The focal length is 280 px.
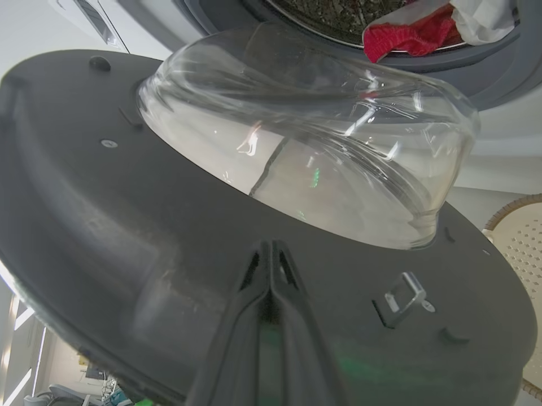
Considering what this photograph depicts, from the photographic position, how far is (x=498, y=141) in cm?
31.8

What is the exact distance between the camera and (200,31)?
10.53 inches

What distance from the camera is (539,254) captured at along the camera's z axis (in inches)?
14.90

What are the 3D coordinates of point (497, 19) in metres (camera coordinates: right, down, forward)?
(0.200, -0.163, 0.243)

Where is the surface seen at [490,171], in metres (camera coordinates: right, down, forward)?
(0.309, -0.045, 0.397)

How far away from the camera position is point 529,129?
0.274 meters

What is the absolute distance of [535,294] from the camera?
39.0 centimetres

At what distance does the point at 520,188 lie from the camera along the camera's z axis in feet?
1.372

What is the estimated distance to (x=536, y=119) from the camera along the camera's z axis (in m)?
0.257

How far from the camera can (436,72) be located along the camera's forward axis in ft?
1.109

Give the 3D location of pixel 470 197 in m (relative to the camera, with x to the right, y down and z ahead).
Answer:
(0.437, -0.012, 0.620)

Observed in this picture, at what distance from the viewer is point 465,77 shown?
0.310 meters
